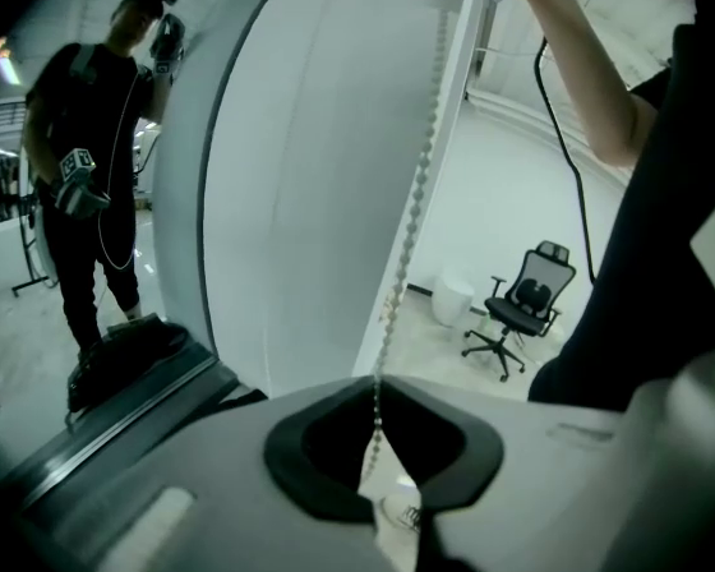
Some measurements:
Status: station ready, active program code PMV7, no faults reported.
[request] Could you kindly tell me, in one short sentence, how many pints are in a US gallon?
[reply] There are 8 US pints in a US gallon.
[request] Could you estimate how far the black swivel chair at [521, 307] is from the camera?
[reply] 1.603 m
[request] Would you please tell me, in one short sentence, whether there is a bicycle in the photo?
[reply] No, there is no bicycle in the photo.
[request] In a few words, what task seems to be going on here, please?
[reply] Handling a hanging beaded chain
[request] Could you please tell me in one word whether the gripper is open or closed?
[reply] Closed
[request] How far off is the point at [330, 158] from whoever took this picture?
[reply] 0.181 m
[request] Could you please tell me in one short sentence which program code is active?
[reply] The active program code is PMV7.
